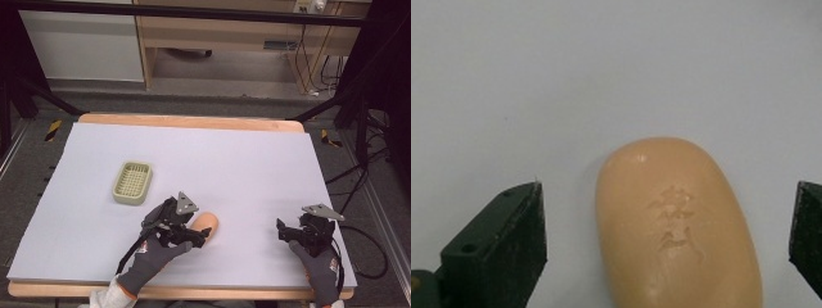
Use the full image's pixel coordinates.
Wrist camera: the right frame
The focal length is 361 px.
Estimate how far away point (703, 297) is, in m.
0.12
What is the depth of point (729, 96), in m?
0.20
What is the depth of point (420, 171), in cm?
16.7
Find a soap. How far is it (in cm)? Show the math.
Pixel: (680, 249)
Endpoints: (606, 267), (750, 235)
Span in pixels = sqrt((750 - 606)^2 + (267 - 235)^2) = 148 px
Physical span: about 5.6 cm
Depth = focal length * physical span / span in pixels = 361 * 5.6 / 148 = 13.7 cm
